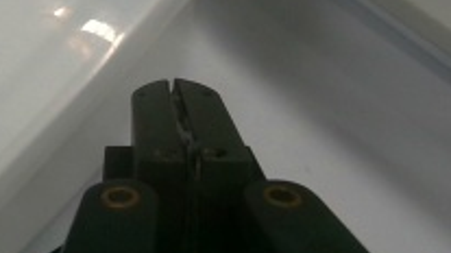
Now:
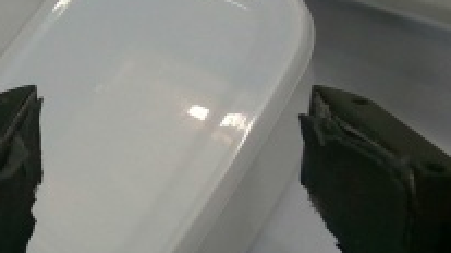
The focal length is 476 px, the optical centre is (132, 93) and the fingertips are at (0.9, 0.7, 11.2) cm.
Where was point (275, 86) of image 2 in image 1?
[151, 6]
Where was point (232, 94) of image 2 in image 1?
[91, 7]
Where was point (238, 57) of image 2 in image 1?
out of view
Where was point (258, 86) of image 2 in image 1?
[126, 3]
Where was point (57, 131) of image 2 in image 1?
out of view
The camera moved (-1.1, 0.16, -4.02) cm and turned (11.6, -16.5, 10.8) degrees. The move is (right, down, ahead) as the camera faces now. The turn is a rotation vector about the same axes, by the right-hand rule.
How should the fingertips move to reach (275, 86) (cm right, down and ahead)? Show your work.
Match in image 1: (151, 6)
Lens distortion: small
Corrected for the turn = (151, 6) rotated by (-11.6, 16.5, -10.8) degrees = (283, 86)
Shift in x = 283 - 275 = 8 px, too small to triangulate
Depth ≈ 13.6 cm
Right of the camera = (x - centre x) × depth / focal length = (275 - 132) × 13.6 / 476 = 4.1 cm
Down from the camera = (y - centre y) × depth / focal length = (86 - 93) × 13.6 / 476 = -0.2 cm
From the fingertips = (right, down, depth) - fingertips = (4.1, -0.2, 13.6) - (0.9, 0.7, 11.2) = (3.2, -0.9, 2.4) cm
Between the fingers? no
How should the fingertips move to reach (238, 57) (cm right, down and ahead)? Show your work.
Match in image 1: out of view, so can't triangulate
Depth ≈ 14.7 cm
Right of the camera = (x - centre x) × depth / focal length = (238 - 132) × 14.7 / 476 = 3.3 cm
Down from the camera = (y - centre y) × depth / focal length = (57 - 93) × 14.7 / 476 = -1.1 cm
From the fingertips = (right, down, depth) - fingertips = (3.3, -1.1, 14.7) - (0.9, 0.7, 11.2) = (2.4, -1.8, 3.5) cm
Between the fingers? no
